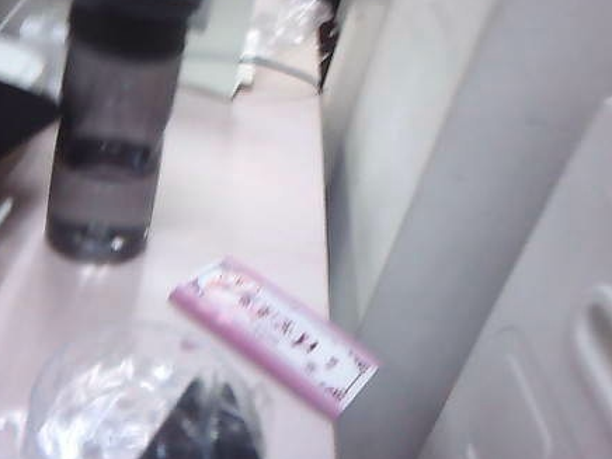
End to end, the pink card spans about 12 cm.
